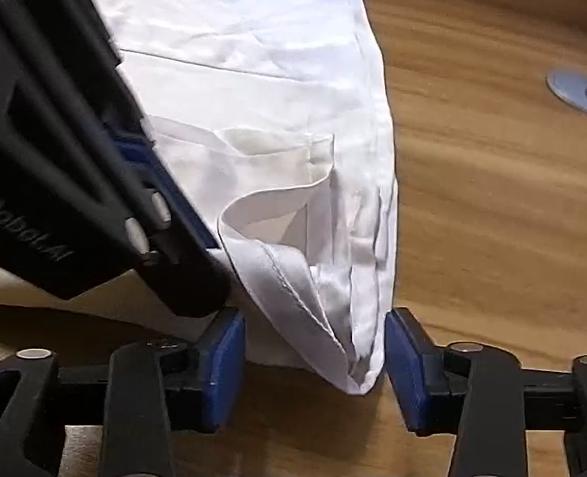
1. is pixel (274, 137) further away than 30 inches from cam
no
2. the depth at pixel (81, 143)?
Approximately 10 centimeters.
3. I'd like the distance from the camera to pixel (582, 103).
It's roughly 37 centimeters from the lens.
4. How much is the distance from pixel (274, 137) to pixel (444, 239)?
Looks like 9 centimeters.
